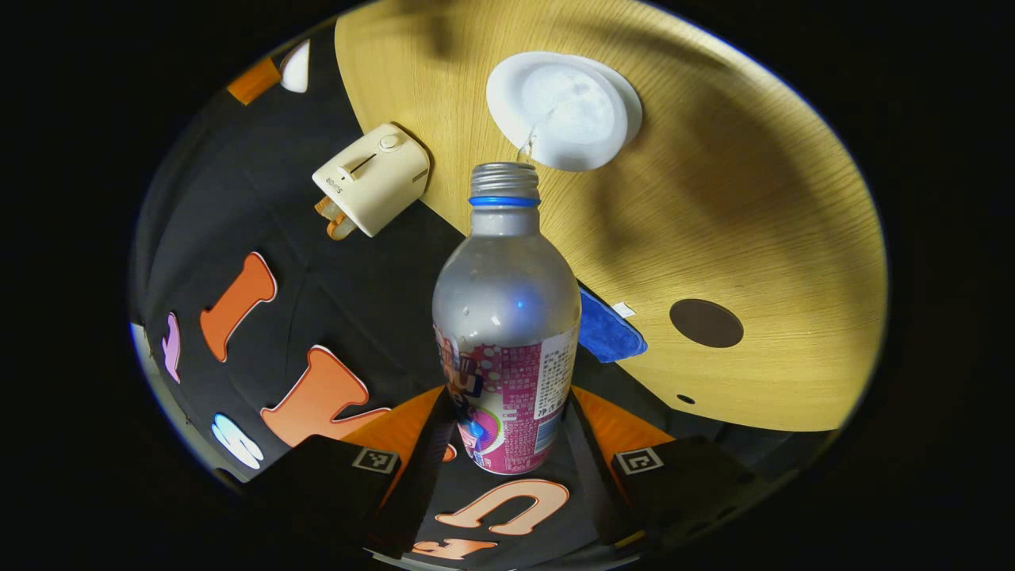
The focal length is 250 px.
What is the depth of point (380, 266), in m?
0.414
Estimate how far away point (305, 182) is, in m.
0.370
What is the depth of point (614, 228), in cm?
20.5
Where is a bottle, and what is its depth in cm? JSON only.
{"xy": [505, 292], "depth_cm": 8.2}
